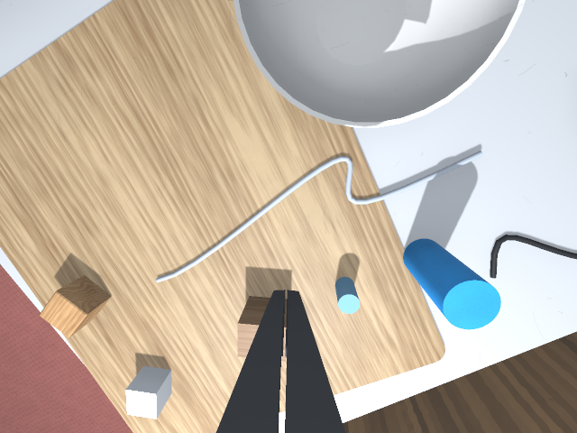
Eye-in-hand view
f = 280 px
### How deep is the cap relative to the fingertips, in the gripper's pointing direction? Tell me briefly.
About 6.5 cm, forward only.

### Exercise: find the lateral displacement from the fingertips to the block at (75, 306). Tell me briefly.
Something like 18.2 cm left.

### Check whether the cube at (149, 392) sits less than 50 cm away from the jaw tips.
yes

